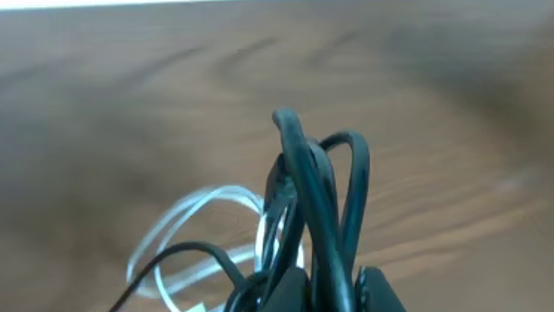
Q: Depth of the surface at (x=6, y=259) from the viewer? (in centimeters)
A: 34.1 centimeters
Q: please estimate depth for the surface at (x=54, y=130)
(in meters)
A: 0.397 meters
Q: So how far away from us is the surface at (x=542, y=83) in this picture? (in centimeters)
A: 65.3 centimeters
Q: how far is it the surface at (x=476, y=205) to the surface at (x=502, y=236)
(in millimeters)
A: 41 millimeters
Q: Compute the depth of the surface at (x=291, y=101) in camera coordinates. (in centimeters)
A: 48.7 centimeters
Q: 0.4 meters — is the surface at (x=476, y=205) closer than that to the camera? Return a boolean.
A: False
